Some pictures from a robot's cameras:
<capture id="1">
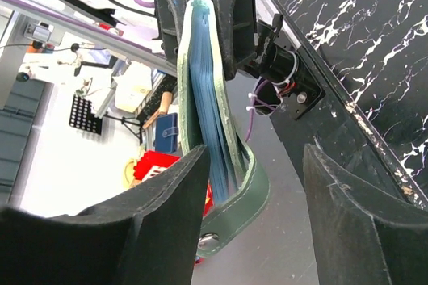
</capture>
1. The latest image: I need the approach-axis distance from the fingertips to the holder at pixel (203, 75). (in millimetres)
Approx. 20 millimeters
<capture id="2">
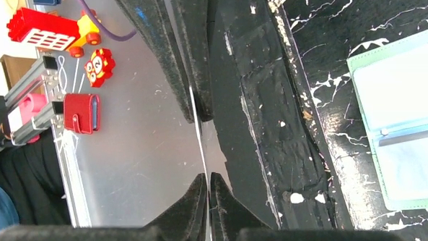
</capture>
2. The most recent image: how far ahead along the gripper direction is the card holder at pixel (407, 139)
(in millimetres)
Approx. 90 millimeters
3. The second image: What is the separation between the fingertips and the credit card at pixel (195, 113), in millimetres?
Approx. 46 millimeters
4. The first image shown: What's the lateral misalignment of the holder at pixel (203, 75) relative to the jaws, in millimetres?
23 millimeters to the left
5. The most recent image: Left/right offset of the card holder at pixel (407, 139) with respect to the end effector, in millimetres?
184 millimeters to the right
